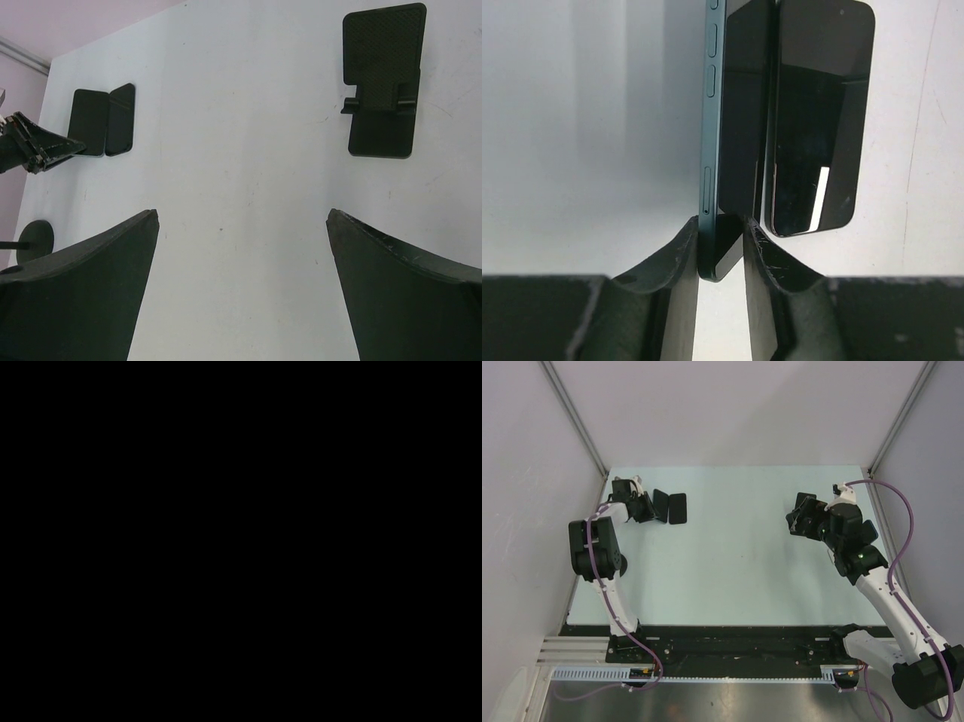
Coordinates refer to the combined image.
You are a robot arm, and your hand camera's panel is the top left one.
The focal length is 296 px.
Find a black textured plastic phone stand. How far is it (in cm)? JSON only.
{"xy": [382, 79], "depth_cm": 28.2}
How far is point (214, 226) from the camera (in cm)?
44.2
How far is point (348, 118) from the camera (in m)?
0.382
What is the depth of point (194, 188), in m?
0.476
